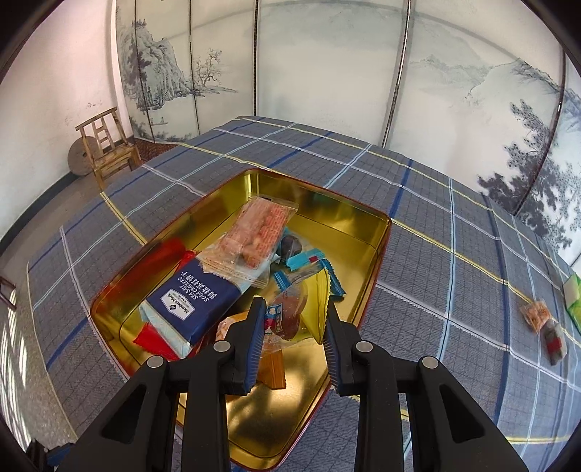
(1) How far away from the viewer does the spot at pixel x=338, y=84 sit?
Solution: 21.2 in.
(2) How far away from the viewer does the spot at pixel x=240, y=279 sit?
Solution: 6.8 in.
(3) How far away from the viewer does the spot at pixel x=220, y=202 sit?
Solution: 9.3 in.
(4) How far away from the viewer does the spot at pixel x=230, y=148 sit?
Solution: 16.2 in.
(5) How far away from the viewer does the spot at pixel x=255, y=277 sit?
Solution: 6.9 in.
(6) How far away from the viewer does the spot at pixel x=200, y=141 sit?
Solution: 17.6 in.
